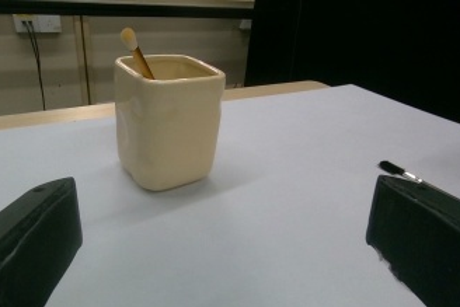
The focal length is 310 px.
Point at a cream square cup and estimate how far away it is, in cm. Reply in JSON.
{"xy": [167, 105], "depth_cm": 24.3}
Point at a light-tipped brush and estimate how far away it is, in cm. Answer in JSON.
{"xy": [128, 35], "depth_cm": 21.6}
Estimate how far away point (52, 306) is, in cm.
19.1
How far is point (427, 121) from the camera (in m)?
0.530
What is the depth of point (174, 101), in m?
0.244
